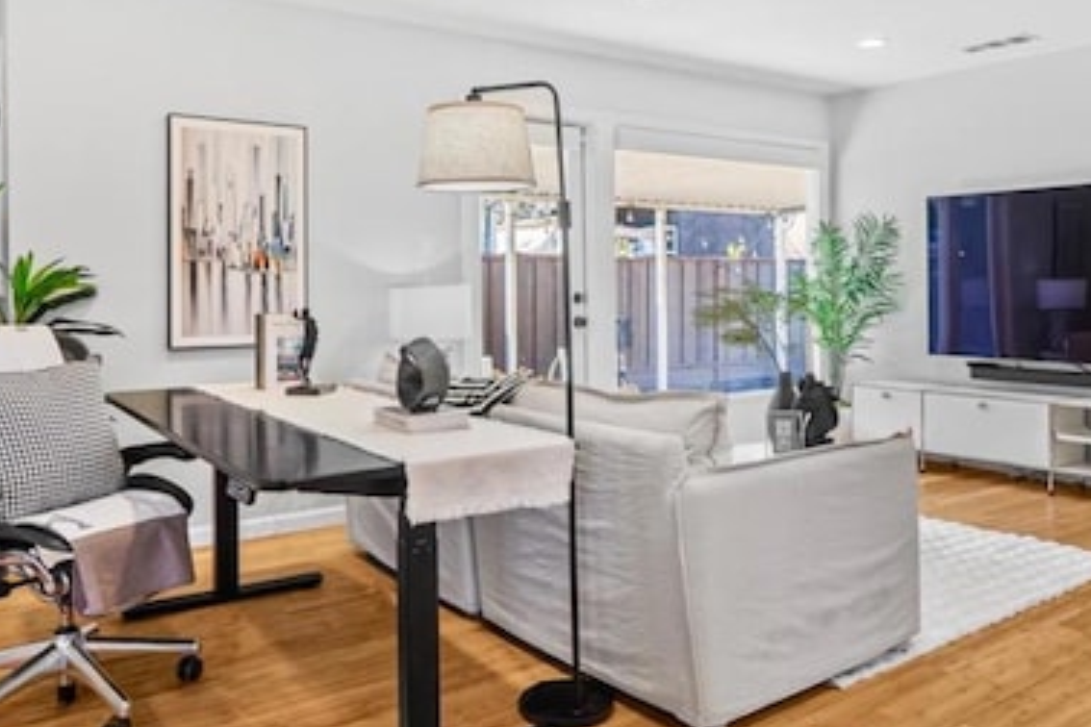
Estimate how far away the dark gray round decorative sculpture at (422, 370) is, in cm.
260.9
